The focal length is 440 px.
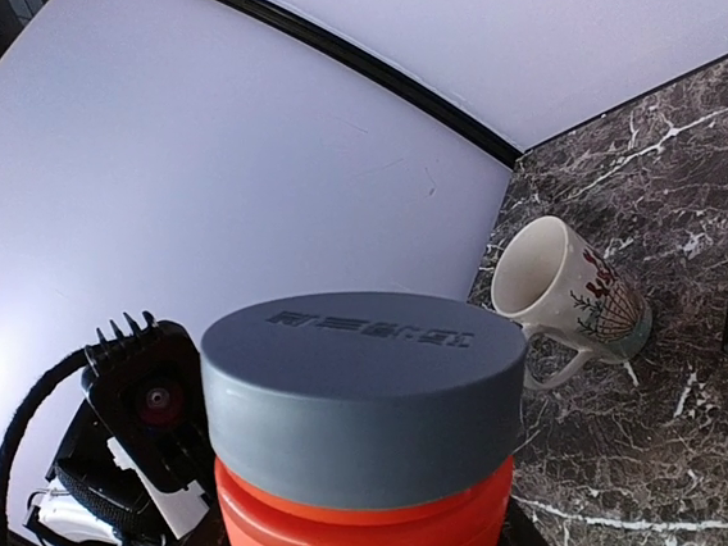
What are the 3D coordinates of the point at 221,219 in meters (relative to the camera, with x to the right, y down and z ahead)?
(-0.217, -0.081, 0.639)

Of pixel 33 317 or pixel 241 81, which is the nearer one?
pixel 33 317

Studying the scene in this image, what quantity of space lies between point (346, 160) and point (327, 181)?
0.050 m

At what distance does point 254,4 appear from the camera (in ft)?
2.171

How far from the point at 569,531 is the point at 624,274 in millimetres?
416

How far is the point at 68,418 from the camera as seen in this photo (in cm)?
53.5

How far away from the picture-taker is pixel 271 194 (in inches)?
26.31

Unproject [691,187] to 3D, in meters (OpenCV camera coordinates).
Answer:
(0.333, -0.086, 0.355)

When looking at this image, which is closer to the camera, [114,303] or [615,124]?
[615,124]

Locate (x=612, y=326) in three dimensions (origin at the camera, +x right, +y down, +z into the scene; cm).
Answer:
(20.6, 4.4, 32.3)

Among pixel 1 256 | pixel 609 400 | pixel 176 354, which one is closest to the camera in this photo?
pixel 176 354

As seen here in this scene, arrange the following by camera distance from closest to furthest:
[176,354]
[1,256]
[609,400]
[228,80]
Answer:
[176,354] → [609,400] → [1,256] → [228,80]

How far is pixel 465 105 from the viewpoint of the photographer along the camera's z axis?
74.5 cm

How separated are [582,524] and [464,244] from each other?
1.761 ft

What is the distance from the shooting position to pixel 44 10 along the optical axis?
554 millimetres

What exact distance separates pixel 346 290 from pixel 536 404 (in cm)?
35.1

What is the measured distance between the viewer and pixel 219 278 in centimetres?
63.2

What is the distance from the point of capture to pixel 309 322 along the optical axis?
0.082 meters

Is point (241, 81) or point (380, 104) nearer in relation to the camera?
point (241, 81)

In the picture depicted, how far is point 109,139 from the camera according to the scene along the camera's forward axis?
1.936 feet

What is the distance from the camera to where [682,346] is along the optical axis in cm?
30.1

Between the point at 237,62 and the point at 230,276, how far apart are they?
14.34 inches

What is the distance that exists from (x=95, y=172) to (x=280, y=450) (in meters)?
0.683
